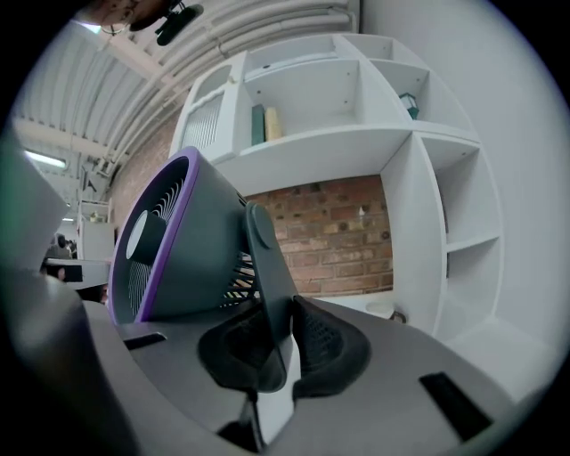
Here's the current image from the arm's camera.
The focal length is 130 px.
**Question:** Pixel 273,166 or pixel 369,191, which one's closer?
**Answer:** pixel 273,166

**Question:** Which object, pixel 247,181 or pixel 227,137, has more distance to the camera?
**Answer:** pixel 247,181

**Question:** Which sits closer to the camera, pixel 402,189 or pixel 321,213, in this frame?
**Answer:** pixel 402,189

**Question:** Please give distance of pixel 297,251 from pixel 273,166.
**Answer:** 356 millimeters

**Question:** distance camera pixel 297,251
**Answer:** 571 millimeters

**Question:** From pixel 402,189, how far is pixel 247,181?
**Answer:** 480 millimeters

